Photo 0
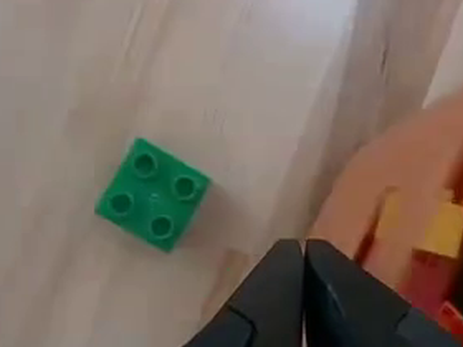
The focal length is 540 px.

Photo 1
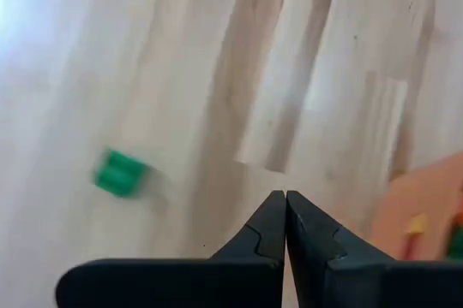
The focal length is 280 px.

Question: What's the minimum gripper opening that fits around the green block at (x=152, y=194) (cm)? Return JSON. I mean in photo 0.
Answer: {"answer_cm": 3.2}

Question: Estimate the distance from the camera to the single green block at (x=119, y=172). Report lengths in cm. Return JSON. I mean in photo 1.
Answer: {"answer_cm": 22.3}

